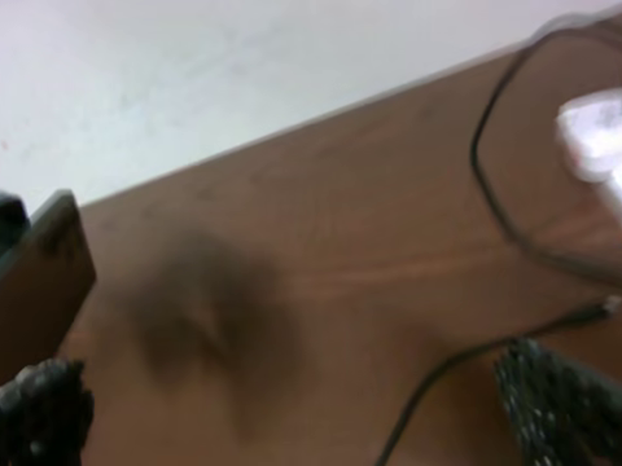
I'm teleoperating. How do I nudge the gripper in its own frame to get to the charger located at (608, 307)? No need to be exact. right: 21 cm, down: 8 cm, forward: 15 cm
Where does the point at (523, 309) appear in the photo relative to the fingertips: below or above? above
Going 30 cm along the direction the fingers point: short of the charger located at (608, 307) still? no
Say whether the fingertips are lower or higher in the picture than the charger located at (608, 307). lower
